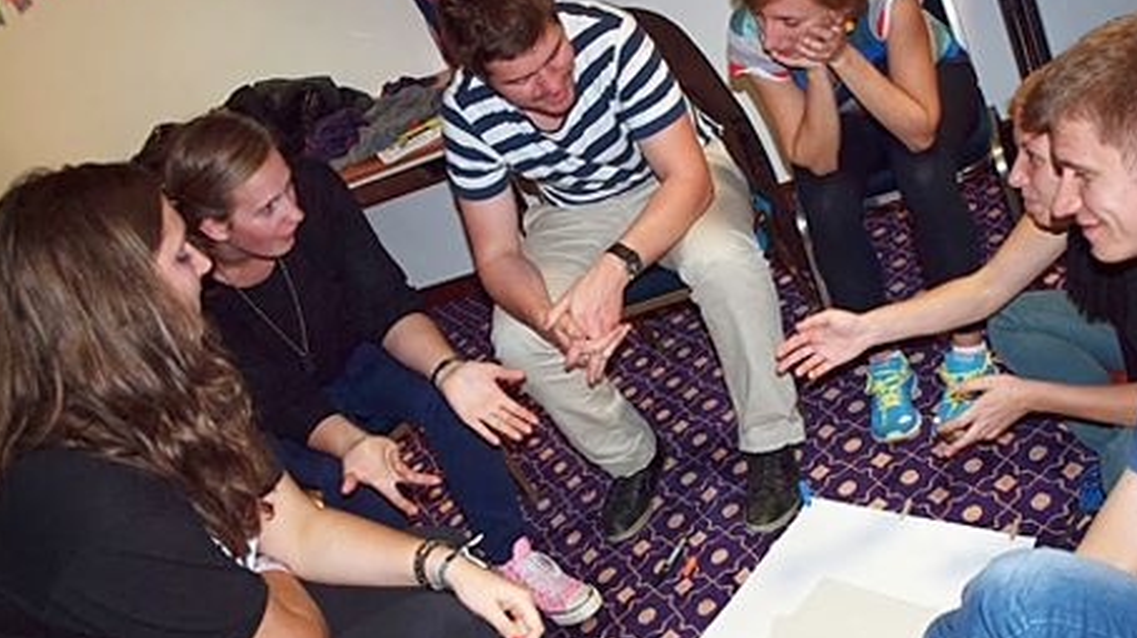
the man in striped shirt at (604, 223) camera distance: 8.6 ft.
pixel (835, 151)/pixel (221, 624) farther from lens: Pixel (835, 151).
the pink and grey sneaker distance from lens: 8.1 ft.
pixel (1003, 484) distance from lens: 7.8 ft.
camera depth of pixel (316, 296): 7.9 ft.
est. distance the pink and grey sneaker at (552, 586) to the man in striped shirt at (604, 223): 2.3 ft.
